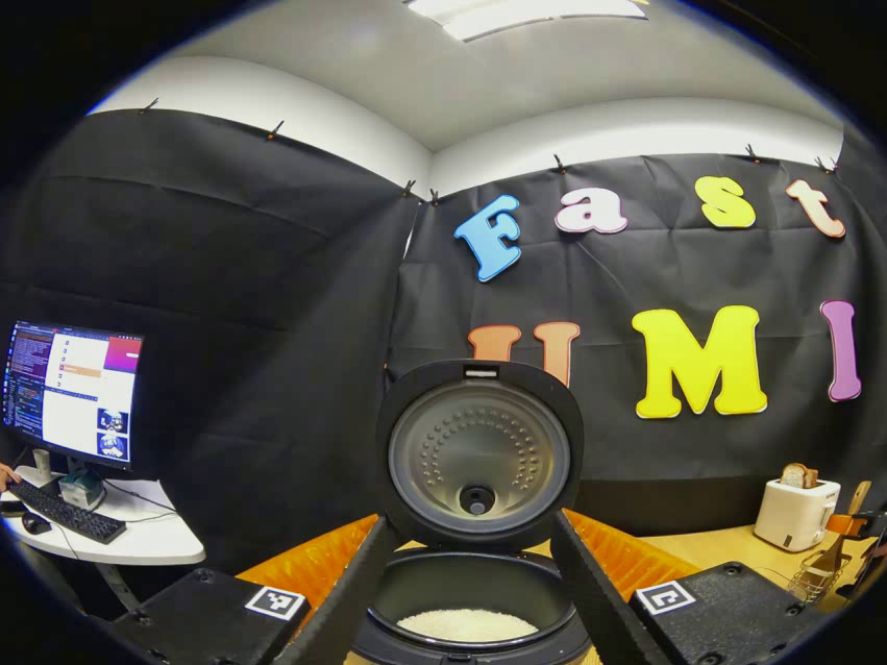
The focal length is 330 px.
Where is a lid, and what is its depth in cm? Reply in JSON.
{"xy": [477, 418], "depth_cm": 32.8}
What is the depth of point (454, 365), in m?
0.304
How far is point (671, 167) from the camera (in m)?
0.686
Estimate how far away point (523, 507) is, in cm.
34.5
